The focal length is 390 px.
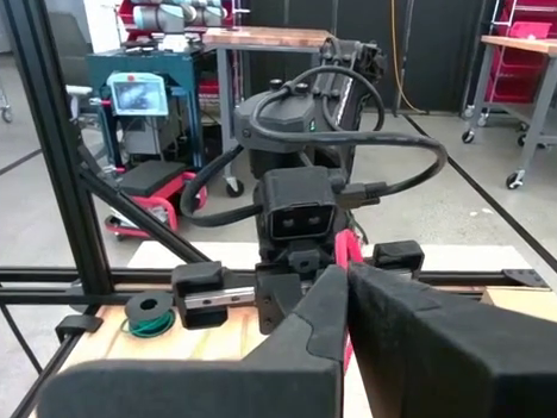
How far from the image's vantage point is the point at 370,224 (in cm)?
231.2

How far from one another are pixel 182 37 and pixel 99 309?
215.4 centimetres

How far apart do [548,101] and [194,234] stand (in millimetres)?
2604

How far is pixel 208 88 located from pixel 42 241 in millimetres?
1812

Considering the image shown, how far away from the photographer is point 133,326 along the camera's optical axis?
1.848 feet

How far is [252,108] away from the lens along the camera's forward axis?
303 millimetres

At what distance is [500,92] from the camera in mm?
3866

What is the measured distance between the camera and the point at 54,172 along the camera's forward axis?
0.524 m

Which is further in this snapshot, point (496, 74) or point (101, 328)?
point (496, 74)

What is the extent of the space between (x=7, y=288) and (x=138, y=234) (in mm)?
1471

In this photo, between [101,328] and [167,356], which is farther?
[101,328]

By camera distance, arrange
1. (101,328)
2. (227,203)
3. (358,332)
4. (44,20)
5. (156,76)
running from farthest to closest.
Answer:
(227,203) → (156,76) → (101,328) → (44,20) → (358,332)

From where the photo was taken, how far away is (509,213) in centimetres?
240.2

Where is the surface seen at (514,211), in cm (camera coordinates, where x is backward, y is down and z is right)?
(-243.3, 1.6, 156.9)

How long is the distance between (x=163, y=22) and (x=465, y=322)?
2796 mm

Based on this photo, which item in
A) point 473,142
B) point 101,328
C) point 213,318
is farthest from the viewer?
point 473,142

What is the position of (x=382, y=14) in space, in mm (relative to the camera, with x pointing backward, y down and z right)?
(-4160, -2137, 1151)

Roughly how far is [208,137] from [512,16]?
11.222 feet

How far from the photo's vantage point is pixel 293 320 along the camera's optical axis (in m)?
0.072

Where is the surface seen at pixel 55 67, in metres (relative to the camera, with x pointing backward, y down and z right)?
(-0.473, -0.167, -0.262)

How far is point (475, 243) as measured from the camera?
210.2 cm

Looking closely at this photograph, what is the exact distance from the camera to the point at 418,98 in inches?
179.81

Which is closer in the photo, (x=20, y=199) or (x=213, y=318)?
(x=213, y=318)
